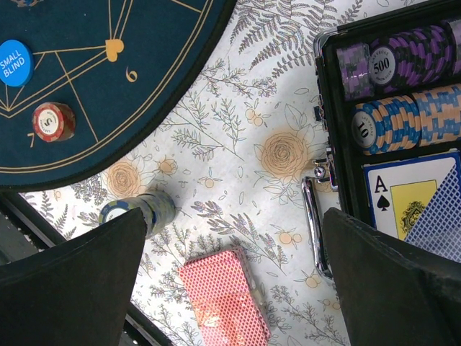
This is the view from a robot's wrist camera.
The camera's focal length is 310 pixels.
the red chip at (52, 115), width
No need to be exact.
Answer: Maybe 4 cm.
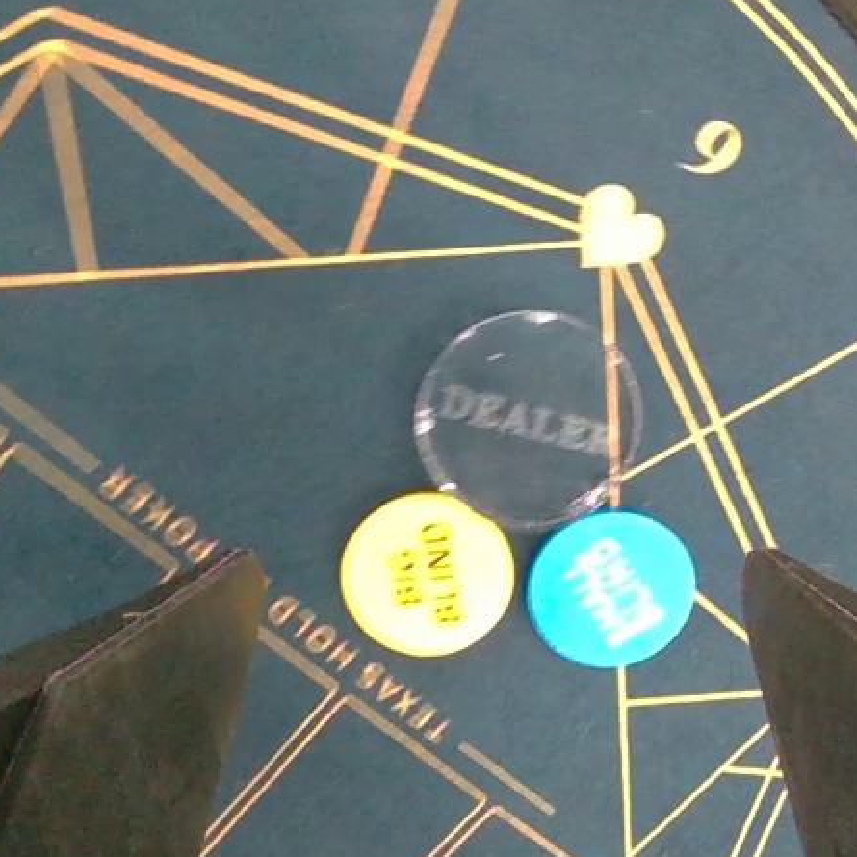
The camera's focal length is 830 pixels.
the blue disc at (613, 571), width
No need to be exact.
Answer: Maybe 5 cm.
